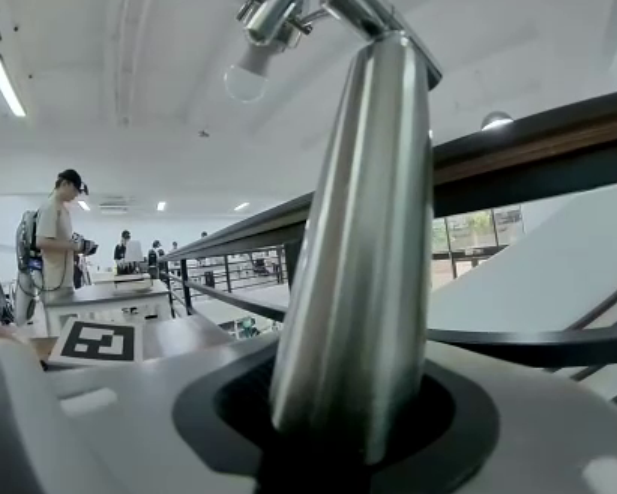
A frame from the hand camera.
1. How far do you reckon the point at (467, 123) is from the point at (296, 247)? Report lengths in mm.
Roughly 5981 millimeters in a straight line.
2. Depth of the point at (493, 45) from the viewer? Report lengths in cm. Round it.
About 194 centimeters.
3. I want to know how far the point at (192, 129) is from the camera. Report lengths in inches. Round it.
I'd estimate 170 inches.
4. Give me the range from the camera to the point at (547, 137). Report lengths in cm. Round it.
Its depth is about 12 centimeters.
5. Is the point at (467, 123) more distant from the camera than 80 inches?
yes
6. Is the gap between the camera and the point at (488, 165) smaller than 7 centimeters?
no
